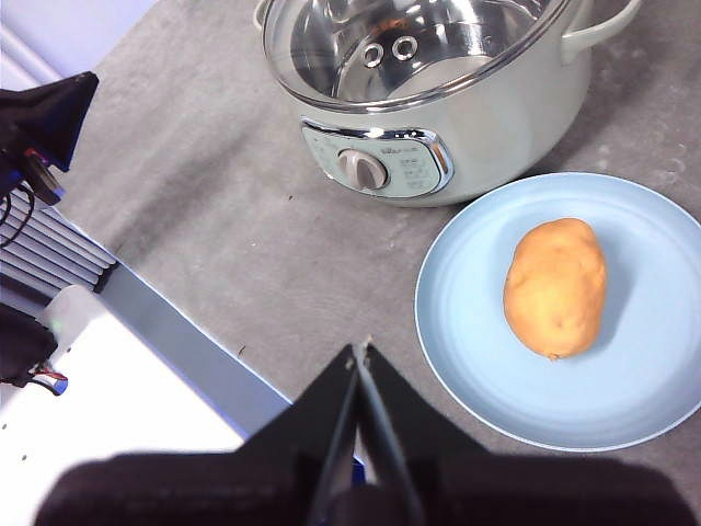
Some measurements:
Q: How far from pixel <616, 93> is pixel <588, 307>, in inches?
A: About 8.6 inches.
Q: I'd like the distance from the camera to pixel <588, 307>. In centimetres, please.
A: It's roughly 30.3 centimetres from the lens.
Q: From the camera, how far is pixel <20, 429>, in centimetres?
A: Maybe 49.3 centimetres.
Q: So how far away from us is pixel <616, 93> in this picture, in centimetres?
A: The depth is 41.9 centimetres.
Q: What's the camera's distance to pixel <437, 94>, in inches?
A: It's roughly 12.1 inches from the lens.
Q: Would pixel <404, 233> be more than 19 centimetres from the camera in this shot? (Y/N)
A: Y
